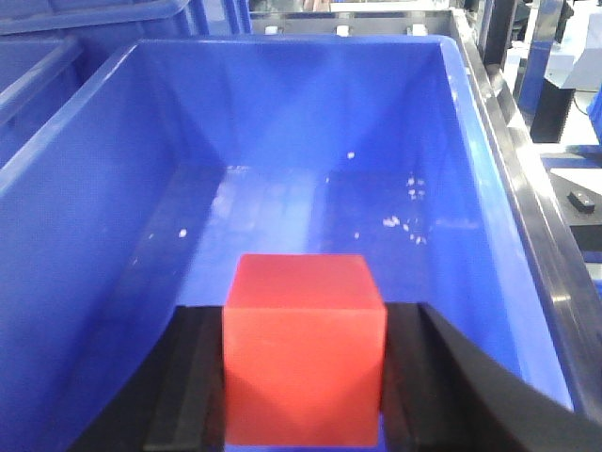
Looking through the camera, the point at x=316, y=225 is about 524 millimeters away.
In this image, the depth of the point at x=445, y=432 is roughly 90 millimeters.
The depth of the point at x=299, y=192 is 570 millimeters.
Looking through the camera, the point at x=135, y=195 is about 508 millimeters away.
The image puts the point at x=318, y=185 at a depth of 577 millimeters.
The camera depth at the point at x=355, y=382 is 105 millimeters.
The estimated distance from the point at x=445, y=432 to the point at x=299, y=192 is 485 millimeters.
